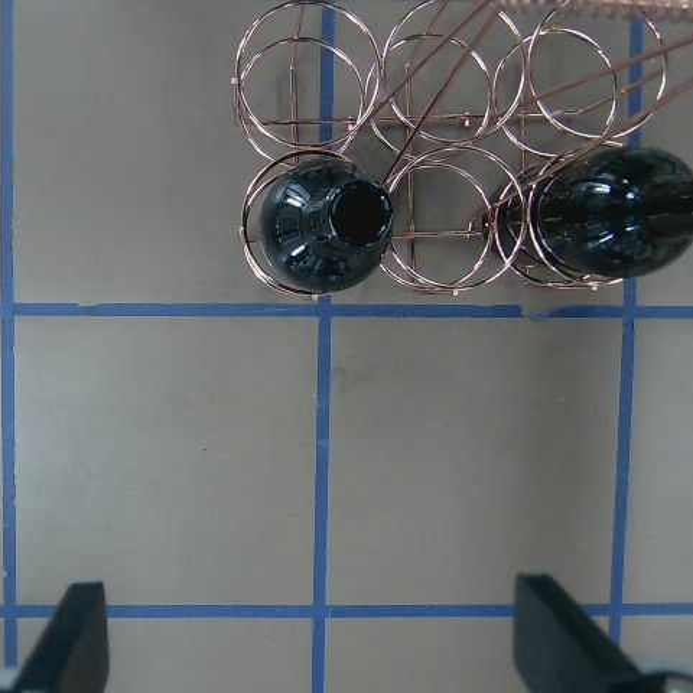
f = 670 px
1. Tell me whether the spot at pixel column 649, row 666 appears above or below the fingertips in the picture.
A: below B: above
A
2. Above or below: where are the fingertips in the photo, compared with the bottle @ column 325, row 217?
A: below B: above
A
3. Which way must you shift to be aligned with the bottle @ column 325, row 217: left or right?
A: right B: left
A
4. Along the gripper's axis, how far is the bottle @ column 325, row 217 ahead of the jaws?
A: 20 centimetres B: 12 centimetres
B
